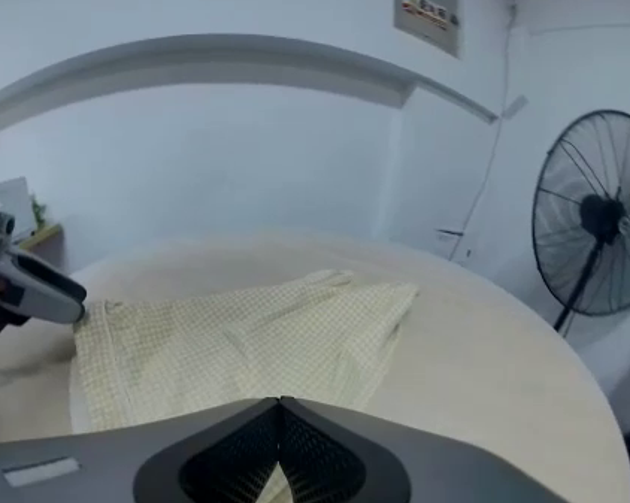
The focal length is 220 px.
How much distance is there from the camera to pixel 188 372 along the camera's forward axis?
6.89 inches

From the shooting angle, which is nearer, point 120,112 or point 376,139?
point 120,112

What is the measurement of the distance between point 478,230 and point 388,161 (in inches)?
28.01

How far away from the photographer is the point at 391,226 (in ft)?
4.158

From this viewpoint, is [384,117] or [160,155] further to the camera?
[384,117]

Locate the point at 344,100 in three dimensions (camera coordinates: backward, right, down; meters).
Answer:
(-1.031, 0.154, -0.732)

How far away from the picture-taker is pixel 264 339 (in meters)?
0.230

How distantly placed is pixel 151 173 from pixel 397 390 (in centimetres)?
116.0

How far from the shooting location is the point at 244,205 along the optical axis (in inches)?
41.58

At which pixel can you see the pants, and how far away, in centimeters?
(239, 333), 23.1 centimeters

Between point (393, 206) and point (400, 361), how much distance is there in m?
1.138

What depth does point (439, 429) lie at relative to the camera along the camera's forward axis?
155mm

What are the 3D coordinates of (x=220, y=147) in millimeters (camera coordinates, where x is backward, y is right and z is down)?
(-932, -406, -480)

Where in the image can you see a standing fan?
(605, 221)

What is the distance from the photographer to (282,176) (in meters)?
1.072

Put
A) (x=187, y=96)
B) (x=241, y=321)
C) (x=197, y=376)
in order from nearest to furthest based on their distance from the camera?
1. (x=197, y=376)
2. (x=241, y=321)
3. (x=187, y=96)

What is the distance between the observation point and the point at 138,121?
760 mm

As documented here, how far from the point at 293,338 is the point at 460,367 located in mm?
206

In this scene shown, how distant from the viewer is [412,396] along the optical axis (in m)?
0.190
